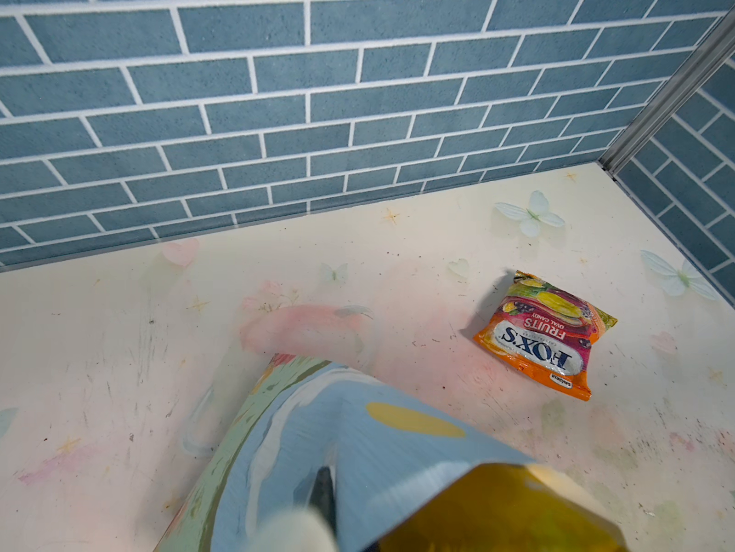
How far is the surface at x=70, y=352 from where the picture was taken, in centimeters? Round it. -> about 34cm
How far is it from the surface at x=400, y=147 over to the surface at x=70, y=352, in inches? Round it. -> about 21in
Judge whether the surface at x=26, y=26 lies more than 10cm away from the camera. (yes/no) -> yes
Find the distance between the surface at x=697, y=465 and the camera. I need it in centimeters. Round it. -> about 40cm
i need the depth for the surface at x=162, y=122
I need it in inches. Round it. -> about 14in
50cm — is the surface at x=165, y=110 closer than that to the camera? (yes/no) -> yes
